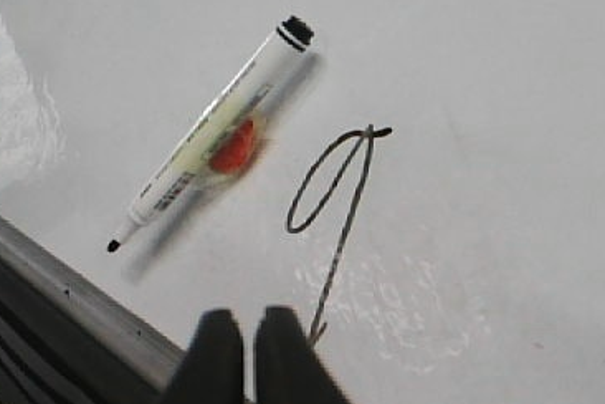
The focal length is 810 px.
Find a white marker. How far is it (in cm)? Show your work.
Location: (278, 55)
Edges: (111, 251), (305, 25)
Size in the image = √((305 - 111)² + (251 - 25)²) = 298 px
True size ≈ 13.6 cm
Distance = focal length × true size / size in the image = 810 × 13.6 / 298 = 37.0 cm
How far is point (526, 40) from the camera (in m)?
0.285
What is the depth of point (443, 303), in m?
0.278
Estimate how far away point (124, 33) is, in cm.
45.6
